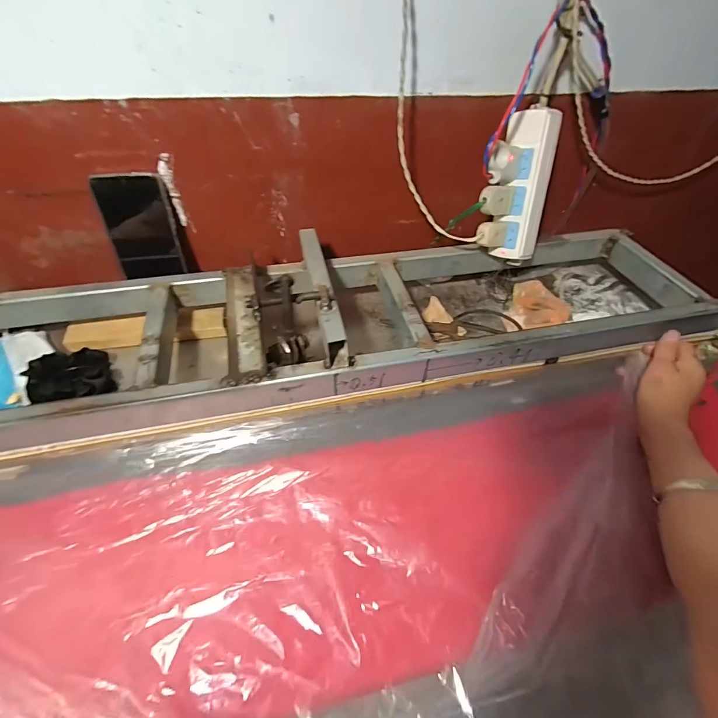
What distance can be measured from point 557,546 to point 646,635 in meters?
0.098

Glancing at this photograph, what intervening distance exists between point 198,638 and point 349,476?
0.170 meters

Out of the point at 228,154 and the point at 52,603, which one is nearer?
the point at 52,603

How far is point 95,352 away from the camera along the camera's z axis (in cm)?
44.8

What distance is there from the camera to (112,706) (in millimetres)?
281

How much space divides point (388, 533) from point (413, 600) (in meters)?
0.054

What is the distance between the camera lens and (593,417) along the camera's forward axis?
0.442 meters

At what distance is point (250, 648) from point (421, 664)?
0.424 ft

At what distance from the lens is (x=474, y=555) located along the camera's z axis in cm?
33.5

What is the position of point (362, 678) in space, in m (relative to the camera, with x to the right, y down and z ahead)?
(0.002, 0.237, 0.281)

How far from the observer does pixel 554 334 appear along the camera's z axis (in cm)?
42.2

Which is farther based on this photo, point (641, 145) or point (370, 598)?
point (641, 145)

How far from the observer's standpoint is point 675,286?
0.506 metres

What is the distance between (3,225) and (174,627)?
19.81 inches

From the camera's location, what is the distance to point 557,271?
2.150ft

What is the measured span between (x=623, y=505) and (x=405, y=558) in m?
0.235

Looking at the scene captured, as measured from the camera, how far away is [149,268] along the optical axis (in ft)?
1.930

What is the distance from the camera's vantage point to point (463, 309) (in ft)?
1.906

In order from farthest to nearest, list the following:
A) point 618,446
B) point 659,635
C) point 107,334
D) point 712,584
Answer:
point 107,334 > point 618,446 > point 659,635 > point 712,584

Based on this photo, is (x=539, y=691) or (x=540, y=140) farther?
(x=540, y=140)

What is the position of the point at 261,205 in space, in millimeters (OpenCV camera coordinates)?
(-131, -206, 509)

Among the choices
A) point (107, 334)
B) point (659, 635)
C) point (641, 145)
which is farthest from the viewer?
point (641, 145)

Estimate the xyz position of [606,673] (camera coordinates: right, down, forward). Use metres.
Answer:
(0.205, 0.260, 0.312)
